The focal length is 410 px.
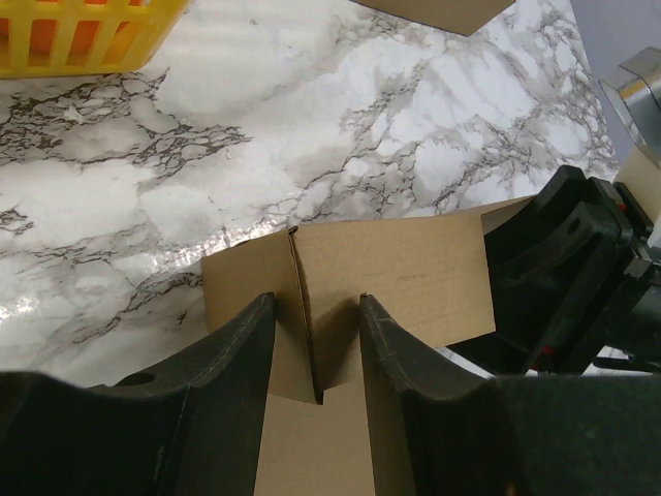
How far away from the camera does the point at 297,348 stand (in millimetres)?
143

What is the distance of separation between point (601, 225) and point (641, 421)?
6.31 inches

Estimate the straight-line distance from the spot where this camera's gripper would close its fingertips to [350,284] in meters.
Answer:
0.015

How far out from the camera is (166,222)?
214mm

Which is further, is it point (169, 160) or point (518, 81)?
point (518, 81)

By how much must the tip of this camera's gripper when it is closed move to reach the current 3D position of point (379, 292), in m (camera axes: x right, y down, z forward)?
(0.024, -0.003, 0.009)

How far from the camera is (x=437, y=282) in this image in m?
0.176

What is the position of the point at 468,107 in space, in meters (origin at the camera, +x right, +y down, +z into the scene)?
(0.128, -0.138, 0.382)

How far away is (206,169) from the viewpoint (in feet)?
0.753

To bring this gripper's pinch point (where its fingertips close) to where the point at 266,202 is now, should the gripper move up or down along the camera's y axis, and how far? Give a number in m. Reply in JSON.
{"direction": "up", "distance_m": 0.050}

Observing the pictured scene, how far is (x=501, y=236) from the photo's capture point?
9.05 inches

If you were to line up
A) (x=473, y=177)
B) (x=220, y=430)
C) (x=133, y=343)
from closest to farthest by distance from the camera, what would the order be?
(x=220, y=430) < (x=133, y=343) < (x=473, y=177)

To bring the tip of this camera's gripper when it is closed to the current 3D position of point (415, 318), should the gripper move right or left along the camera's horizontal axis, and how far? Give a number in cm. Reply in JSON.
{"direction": "right", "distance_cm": 4.0}

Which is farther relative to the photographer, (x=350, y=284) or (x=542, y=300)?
(x=542, y=300)

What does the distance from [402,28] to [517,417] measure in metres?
0.379

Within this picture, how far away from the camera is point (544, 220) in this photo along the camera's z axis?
0.710 ft

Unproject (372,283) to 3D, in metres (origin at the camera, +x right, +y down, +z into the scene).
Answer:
(0.015, 0.012, 0.156)

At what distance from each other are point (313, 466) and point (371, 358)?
168 mm

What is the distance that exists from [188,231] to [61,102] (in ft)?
0.279

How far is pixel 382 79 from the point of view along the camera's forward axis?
0.323 metres

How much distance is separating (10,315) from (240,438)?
0.140 meters

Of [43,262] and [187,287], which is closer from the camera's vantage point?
[43,262]

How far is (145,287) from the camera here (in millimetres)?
203

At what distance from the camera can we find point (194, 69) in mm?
234

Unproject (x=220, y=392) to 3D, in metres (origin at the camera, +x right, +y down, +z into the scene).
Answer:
(-0.022, 0.027, 0.079)

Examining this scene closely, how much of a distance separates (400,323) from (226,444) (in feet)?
0.308

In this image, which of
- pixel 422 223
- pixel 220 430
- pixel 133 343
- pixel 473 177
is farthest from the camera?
pixel 473 177
